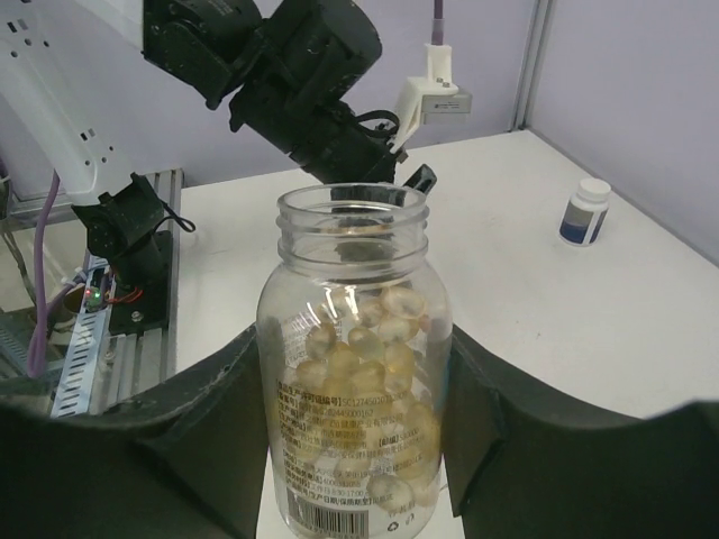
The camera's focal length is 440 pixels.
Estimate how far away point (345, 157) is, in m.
0.36
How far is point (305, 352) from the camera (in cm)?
9.8
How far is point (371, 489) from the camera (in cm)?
10.5
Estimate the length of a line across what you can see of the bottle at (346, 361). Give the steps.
True size ~ 4.6 cm
Edge pixels: (261, 361), (447, 361)
Apparent size = 447 - 261 = 186 px
